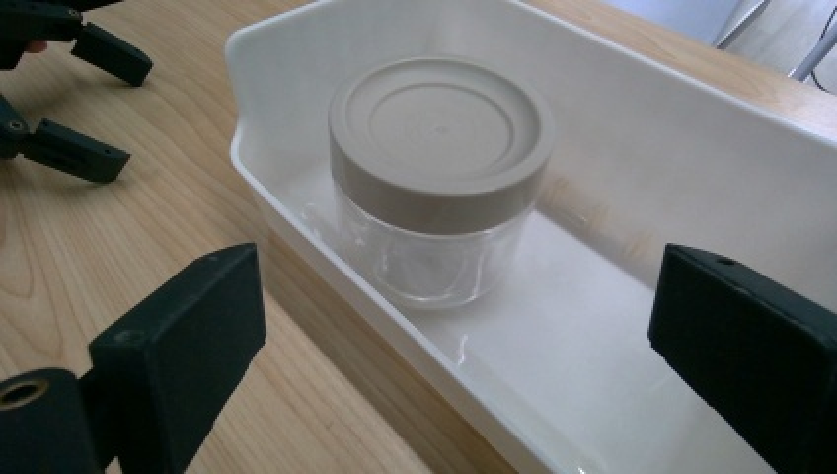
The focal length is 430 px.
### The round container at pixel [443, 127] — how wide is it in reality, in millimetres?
67 mm

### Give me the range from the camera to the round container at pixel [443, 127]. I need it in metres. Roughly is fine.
0.15 m

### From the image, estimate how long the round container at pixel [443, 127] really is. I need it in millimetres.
105 mm

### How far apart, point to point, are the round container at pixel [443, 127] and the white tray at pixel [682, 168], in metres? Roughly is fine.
0.11 m

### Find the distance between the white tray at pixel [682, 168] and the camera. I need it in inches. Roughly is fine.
7 in

